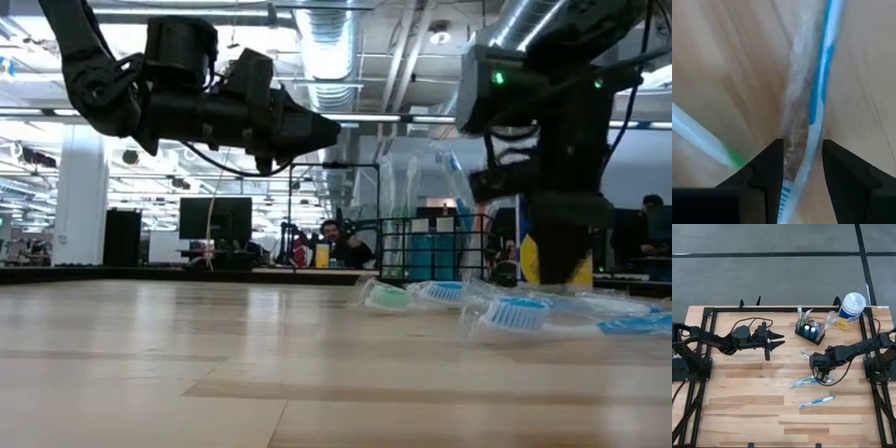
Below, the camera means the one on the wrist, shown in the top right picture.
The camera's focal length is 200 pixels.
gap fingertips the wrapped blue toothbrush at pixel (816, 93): 30 mm.
